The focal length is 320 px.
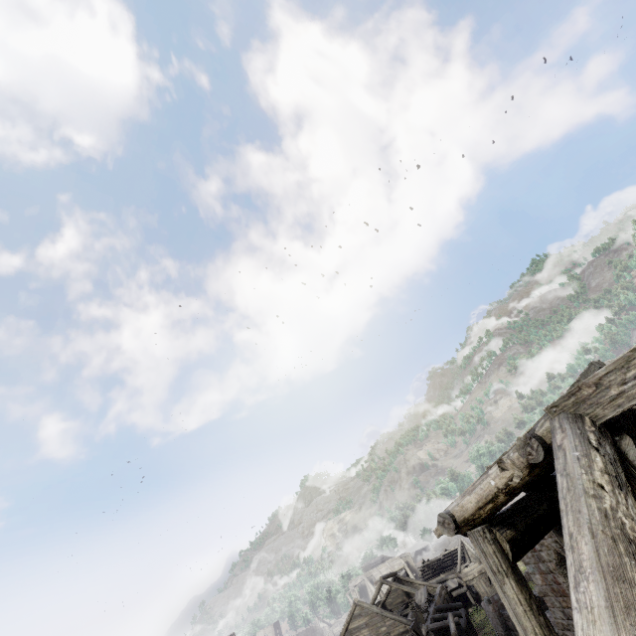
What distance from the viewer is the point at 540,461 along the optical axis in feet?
12.4

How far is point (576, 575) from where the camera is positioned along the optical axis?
2.13 m

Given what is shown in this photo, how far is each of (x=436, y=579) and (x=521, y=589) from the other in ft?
171

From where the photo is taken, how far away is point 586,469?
110 inches

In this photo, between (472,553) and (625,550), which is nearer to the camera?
(625,550)

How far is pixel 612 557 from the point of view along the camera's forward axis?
2.08 meters

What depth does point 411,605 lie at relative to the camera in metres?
30.6

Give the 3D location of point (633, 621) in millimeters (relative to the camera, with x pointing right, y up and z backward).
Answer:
(1737, -1672, -1751)

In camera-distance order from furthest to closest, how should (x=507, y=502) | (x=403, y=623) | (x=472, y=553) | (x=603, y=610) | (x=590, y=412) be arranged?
1. (x=472, y=553)
2. (x=403, y=623)
3. (x=507, y=502)
4. (x=590, y=412)
5. (x=603, y=610)

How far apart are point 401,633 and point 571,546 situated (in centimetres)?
3220

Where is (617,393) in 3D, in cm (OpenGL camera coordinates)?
(307, -77, -326)

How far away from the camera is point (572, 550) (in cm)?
230

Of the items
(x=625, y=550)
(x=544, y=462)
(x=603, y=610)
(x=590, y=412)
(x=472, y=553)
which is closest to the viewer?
(x=603, y=610)

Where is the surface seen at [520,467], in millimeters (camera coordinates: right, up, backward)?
(2618, -1936, -4117)

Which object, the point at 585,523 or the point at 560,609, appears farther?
the point at 560,609

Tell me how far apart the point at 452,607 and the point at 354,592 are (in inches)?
1471

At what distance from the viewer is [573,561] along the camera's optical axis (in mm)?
2229

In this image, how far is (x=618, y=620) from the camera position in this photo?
1777mm

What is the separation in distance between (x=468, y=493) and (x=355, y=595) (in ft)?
226

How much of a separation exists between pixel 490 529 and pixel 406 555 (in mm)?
68647

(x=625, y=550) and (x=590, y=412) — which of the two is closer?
(x=625, y=550)

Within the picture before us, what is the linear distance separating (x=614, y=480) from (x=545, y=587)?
21.4 meters

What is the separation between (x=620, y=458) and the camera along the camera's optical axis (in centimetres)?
307
